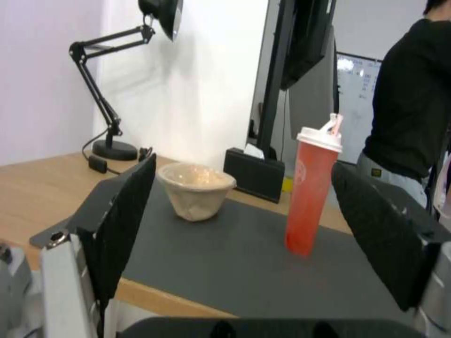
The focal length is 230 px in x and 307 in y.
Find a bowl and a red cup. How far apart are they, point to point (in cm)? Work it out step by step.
Bowl: pixel (196, 188), depth ≈ 42.7 cm
Red cup: pixel (318, 148), depth ≈ 41.7 cm
Offset across the image ≈ 23.3 cm
Depth offset = 42.7 − 41.7 = 1.0 cm
Distance = √(offset across the image² + depth offset²) = √(23.3² + 1.0²) = 23.3 cm
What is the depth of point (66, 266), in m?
0.064
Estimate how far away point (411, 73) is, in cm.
112.0
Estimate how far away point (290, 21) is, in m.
0.969
